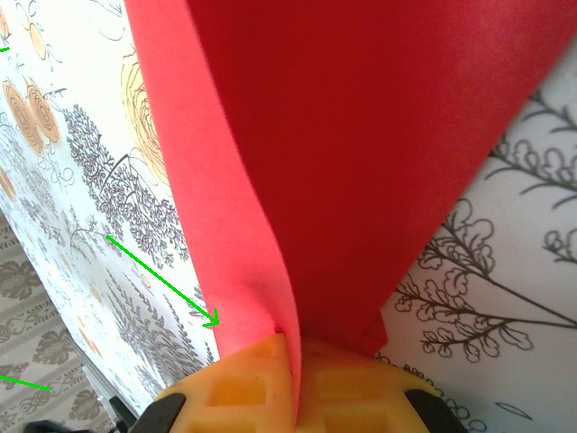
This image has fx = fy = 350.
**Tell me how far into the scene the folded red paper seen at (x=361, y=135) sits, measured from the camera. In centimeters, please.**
Roughly 4.9 cm.

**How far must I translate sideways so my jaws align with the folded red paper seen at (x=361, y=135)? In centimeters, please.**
0.8 cm right.

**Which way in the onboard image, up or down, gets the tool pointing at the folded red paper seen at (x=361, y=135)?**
Up.

